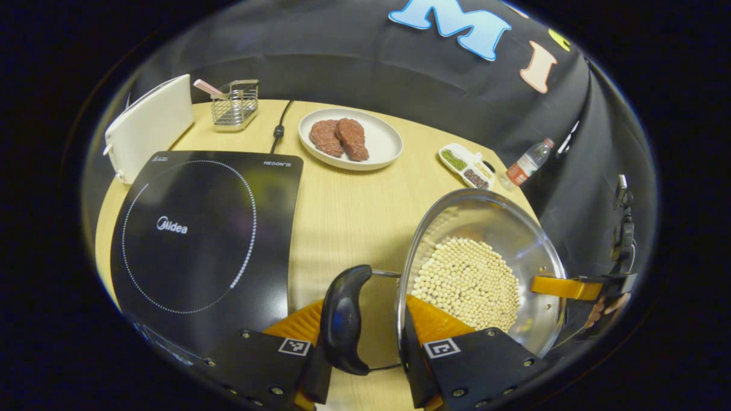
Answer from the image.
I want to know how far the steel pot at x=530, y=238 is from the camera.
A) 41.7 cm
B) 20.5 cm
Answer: B)
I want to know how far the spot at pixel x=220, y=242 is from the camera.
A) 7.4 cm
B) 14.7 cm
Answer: B)
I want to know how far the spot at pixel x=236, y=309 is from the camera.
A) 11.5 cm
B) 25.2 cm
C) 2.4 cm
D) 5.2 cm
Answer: A)
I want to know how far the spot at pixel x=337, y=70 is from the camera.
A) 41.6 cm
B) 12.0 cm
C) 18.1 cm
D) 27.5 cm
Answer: A)
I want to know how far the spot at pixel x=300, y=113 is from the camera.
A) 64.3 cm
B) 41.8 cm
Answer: B)
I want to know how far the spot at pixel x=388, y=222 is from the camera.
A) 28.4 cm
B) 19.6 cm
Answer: A)
